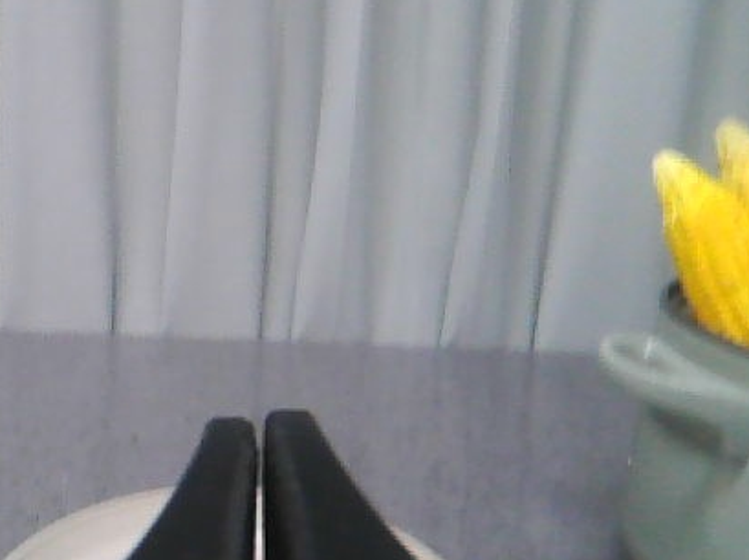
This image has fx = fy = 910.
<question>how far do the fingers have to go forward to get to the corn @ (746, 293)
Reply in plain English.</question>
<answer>0.257 m.</answer>
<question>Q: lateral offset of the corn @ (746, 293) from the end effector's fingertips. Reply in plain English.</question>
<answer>Roughly 0.215 m right.</answer>
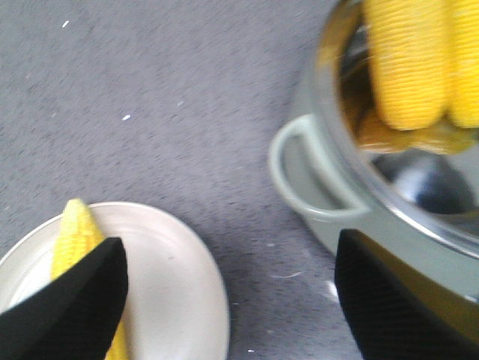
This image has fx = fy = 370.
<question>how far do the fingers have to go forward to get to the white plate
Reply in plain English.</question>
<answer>0.131 m.</answer>
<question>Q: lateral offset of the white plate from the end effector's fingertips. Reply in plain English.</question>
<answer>Roughly 0.042 m left.</answer>
